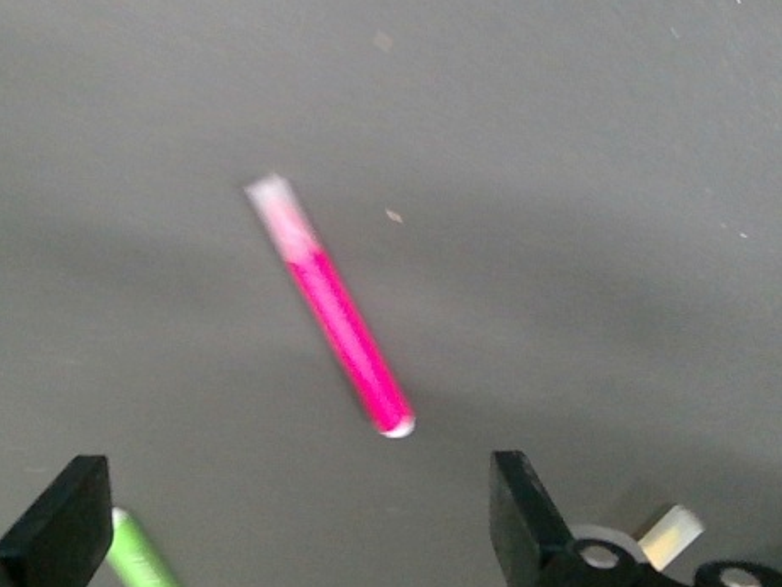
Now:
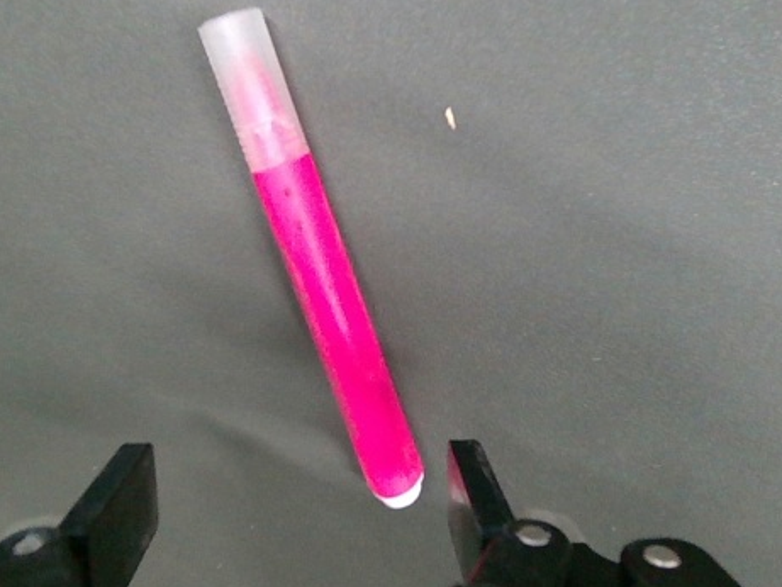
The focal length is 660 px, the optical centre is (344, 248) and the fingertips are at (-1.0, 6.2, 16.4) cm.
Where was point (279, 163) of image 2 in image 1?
[304, 257]
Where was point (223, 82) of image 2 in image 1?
[262, 215]
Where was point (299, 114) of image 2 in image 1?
[315, 229]
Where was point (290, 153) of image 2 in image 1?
[312, 252]
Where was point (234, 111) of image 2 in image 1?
[271, 230]
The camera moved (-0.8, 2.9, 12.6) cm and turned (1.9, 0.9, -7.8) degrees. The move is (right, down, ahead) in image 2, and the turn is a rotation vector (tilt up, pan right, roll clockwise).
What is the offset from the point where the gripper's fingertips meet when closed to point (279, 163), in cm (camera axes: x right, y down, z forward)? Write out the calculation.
Same point in image 1: (304, 257)
Lens distortion: small
Without the rotation = (304, 257) rotated by (-1.9, -0.9, 7.8) degrees = (291, 273)
Parallax in y = 273 − 163 = 110 px
Pixels from centre = 273 − 248 = 25 px
Depth = (focal length × move down − pixels from centre × move ahead) / parallax = (660 × 2.9 − 25 × 12.6) / 110 = (1914 − 315) / 110 = 1599 / 110 = 14.5 cm
Right of the camera = (x − centre x) × depth / focal length = (279 − 344) × 14.5 / 660 = -1.4 cm
Down from the camera = (y − centre y) × depth / focal length = (163 − 248) × 14.5 / 660 = -1.9 cm
From the fingertips = (right, down, depth) − fingertips = (-1.4, -1.9, 14.5) − (-1.0, 6.2, 16.4) = (-0.4, -8.1, -1.9) cm
Between the fingers? no
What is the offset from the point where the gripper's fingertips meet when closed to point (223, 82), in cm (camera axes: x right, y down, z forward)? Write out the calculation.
Same point in image 1: (262, 215)
Lens distortion: small
Without the rotation = (262, 215) rotated by (-1.9, -0.9, 7.8) degrees = (255, 225)
Parallax in y = 225 − 82 = 143 px
Pixels from centre = 225 − 248 = -23 px
Depth = (focal length × move down − pixels from centre × move ahead) / parallax = (660 × 2.9 − (-23) × 12.6) / 143 = (1914 − (-289.8)) / 143 = 2203.8 / 143 = 15.4 cm
Right of the camera = (x − centre x) × depth / focal length = (223 − 344) × 15.4 / 660 = -2.8 cm
Down from the camera = (y − centre y) × depth / focal length = (82 − 248) × 15.4 / 660 = -3.9 cm
From the fingertips = (right, down, depth) − fingertips = (-2.8, -3.9, 15.4) − (-1.0, 6.2, 16.4) = (-1.8, -10.1, -1.0) cm
Between the fingers? no
